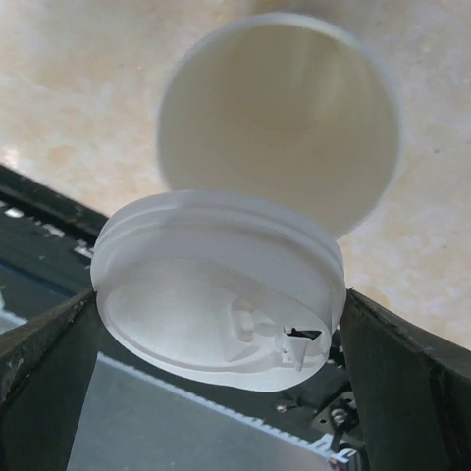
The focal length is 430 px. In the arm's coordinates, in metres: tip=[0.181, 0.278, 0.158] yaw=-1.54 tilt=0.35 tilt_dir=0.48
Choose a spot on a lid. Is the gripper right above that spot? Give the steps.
Lid: at (208, 294)
Spot straight below the gripper: (220, 296)
Gap right in the picture ≈ 0.000 m
Gap up in the picture ≈ 0.019 m
Picture right, in the arm's axes = (cos(yaw), sin(yaw)) = (cos(-1.54), sin(-1.54)) = (0.031, -1.000)
Picture up, in the arm's axes = (-sin(yaw), cos(yaw)) = (1.000, 0.031)
Move = gap right * picture right + gap up * picture up = 0.000 * (0.031, -1.000) + 0.019 * (1.000, 0.031) = (0.019, 0.001) m
Goal = tip + move = (0.181, 0.278) + (0.019, 0.001) = (0.200, 0.279) m
Distance to move = sqrt(0.019^2 + 0.001^2) = 0.019 m
Lined up (within 0.02 m)? 0.019 < 0.02, so yes
